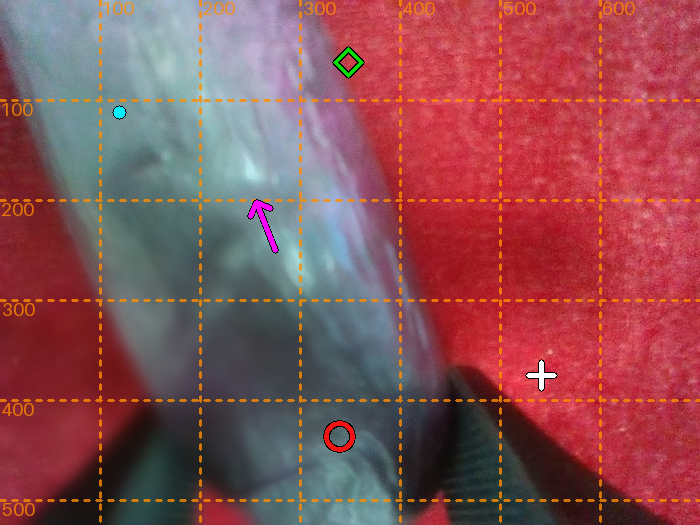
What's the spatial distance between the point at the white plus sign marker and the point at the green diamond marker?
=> 2.8in
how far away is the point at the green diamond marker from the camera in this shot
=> 4.3in
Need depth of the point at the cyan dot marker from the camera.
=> 3.2in
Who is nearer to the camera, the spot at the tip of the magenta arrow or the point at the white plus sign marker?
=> the spot at the tip of the magenta arrow
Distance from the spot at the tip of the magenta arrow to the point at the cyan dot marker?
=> 0.8in
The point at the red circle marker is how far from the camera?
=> 3.9in
